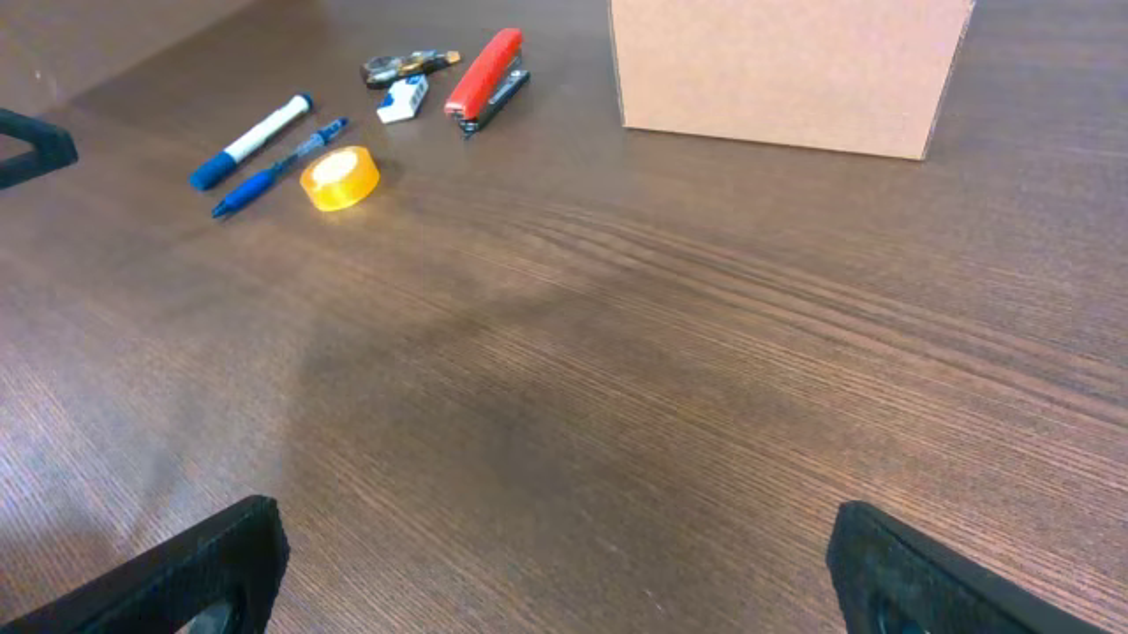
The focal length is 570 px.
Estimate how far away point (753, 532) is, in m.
0.211
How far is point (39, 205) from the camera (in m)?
0.547
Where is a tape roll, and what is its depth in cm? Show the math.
Location: (342, 175)
Edge pixels: (308, 194), (373, 162)
Size in the image = √((373 − 308)² + (194 − 162)²) = 72 px
Real size ≈ 5.3 cm
Distance = focal length × real size ÷ size in the image = 570 × 5.3 ÷ 72 = 42.0 cm
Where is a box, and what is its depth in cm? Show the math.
Location: (813, 73)
Edge pixels: (619, 80), (945, 80)
Size in the image = 945 − 619 = 326 px
Real size ≈ 18.7 cm
Distance = focal length × real size ÷ size in the image = 570 × 18.7 ÷ 326 = 32.7 cm
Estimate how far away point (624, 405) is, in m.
0.260
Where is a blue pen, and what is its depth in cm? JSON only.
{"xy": [265, 178], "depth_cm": 46.8}
